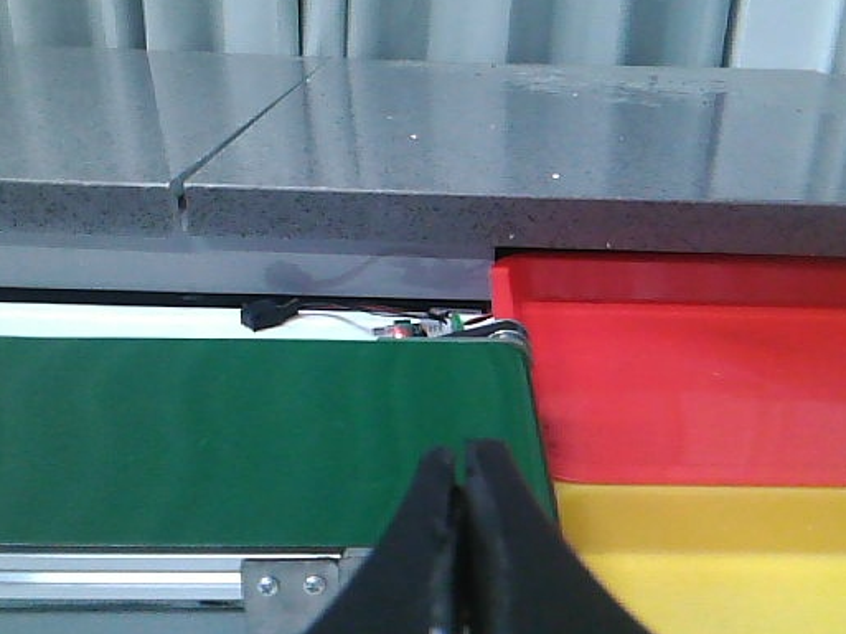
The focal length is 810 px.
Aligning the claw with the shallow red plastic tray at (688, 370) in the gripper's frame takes 14.4 cm right and 16.3 cm down.
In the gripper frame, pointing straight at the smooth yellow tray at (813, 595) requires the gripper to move down.
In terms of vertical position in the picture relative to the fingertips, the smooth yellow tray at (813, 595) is further down.
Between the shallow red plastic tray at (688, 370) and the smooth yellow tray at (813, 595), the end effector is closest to the smooth yellow tray.
